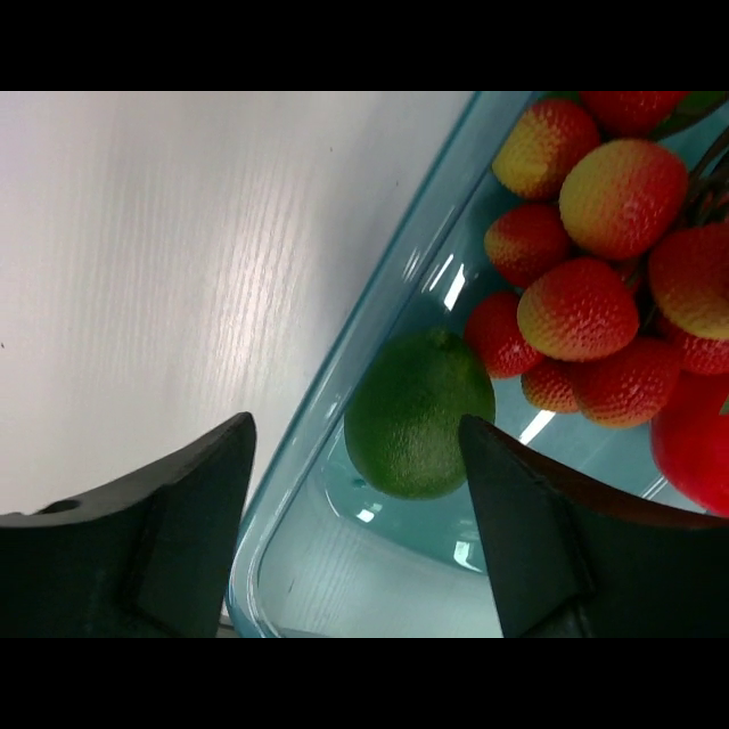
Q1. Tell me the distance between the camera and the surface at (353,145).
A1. 19.6 cm.

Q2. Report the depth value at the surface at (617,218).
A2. 14.4 cm.

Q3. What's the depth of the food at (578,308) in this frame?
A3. 15.1 cm.

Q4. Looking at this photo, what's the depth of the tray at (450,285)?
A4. 22.2 cm.

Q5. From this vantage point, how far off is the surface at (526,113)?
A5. 16.7 cm.

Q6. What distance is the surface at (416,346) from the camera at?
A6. 18.1 cm.

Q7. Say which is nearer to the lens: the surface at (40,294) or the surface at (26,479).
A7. The surface at (40,294).

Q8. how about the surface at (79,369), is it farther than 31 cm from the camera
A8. No.

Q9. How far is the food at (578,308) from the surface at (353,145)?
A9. 12.0 cm.

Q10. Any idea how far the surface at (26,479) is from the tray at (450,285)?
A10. 27.5 cm.

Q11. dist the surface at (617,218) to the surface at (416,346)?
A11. 8.3 cm.

